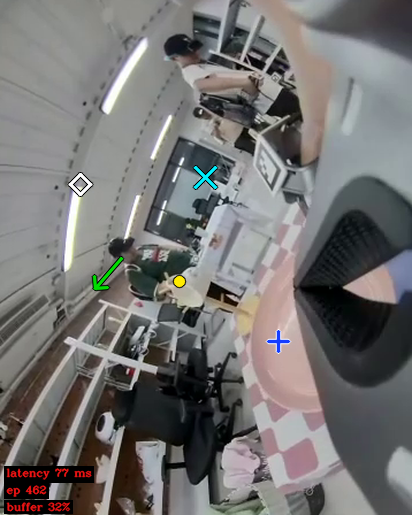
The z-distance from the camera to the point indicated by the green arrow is 339 cm.
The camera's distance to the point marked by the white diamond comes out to 216 cm.
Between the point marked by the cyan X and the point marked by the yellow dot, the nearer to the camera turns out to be the point marked by the yellow dot.
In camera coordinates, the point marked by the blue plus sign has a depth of 25 cm.
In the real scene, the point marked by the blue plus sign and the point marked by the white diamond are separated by 295 cm, point to point.
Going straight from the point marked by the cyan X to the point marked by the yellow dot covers 568 cm.
